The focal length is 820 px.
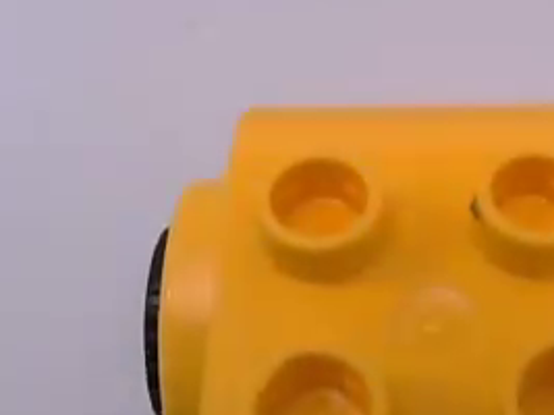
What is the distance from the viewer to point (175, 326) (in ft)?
0.281

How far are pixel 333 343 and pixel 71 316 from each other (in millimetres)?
78

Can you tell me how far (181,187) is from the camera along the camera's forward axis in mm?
147

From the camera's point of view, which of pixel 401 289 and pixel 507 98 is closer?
pixel 401 289

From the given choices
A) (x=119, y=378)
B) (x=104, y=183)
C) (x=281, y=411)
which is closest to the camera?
(x=281, y=411)

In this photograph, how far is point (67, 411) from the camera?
12.6 cm

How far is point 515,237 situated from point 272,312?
0.073ft

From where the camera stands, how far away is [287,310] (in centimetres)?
7.3

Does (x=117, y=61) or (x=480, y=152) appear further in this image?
(x=117, y=61)

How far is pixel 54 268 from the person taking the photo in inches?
5.55

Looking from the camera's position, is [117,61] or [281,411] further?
[117,61]

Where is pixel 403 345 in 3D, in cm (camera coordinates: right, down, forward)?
(1.1, 1.2, 6.9)

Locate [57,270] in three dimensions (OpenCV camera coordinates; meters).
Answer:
(-0.035, 0.010, 0.141)

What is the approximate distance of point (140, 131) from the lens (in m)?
0.156

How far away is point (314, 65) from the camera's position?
15.9 cm

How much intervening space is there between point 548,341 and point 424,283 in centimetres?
1.3

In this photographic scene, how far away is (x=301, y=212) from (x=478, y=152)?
0.71 inches

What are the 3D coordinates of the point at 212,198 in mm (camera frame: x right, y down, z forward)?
(-7, -1, 91)

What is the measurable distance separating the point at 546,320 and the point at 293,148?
2.8cm

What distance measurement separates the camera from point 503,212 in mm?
74

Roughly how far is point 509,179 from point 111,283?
8.1cm

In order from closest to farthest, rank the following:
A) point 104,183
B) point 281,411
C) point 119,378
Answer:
point 281,411 → point 119,378 → point 104,183

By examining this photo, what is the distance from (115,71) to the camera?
16.5cm
